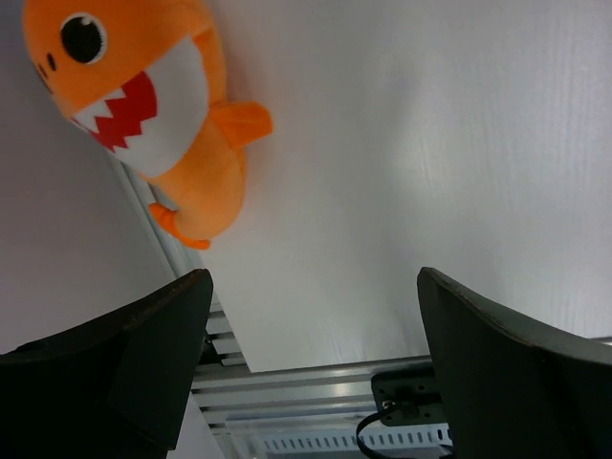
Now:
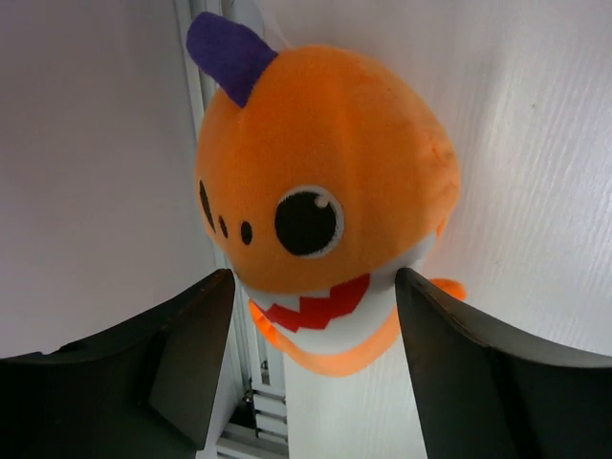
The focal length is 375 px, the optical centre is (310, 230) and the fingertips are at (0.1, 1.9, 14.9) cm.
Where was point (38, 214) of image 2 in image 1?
out of view
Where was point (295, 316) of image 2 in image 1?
[114, 124]
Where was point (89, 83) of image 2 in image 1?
out of view
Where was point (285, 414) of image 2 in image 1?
[229, 326]
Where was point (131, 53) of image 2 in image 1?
out of view
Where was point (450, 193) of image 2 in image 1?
[194, 4]
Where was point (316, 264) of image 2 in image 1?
[99, 67]
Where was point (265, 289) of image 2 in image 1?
[84, 106]
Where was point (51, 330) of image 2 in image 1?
out of view
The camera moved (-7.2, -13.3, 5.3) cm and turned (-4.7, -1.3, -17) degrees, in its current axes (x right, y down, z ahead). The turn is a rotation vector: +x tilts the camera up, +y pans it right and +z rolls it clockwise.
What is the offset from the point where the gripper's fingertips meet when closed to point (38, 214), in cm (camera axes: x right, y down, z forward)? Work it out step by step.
Match in image 1: out of view, so can't triangulate
Depth ~ 17.3 cm
Right of the camera ~ -12.8 cm
Down from the camera ~ -0.7 cm
From the fingertips = (right, down, depth) - fingertips = (-12.8, -0.7, 17.3) - (0.1, 1.9, 14.9) = (-12.9, -2.6, 2.4) cm
Would the fingertips close on that exact spot? no
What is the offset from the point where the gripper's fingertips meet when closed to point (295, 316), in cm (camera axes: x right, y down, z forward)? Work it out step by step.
Match in image 1: (114, 124)
Lens distortion: small
Without the rotation = (114, 124) rotated by (4.7, 1.3, 17) degrees = (163, 38)
Disparity in y = 38 - 316 = -278 px
Pixels from centre = 38 - 230 = -192 px
Depth = (focal length * move down - pixels from centre * move ahead) / disparity = (375 * (-13.3) - (-192) * 5.3) / (-278) = (-4987.5 - (-1017.6)) / (-278) = -3969.9 / (-278) = 14.3 cm
Right of the camera = (x - centre x) * depth / focal length = (295 - 310) * 14.3 / 375 = -0.6 cm
Down from the camera = (y - centre y) * depth / focal length = (316 - 230) * 14.3 / 375 = 3.3 cm
From the fingertips = (right, down, depth) - fingertips = (-0.6, 3.3, 14.3) - (0.1, 1.9, 14.9) = (-0.7, 1.4, -0.6) cm
Would the fingertips close on that exact spot? yes
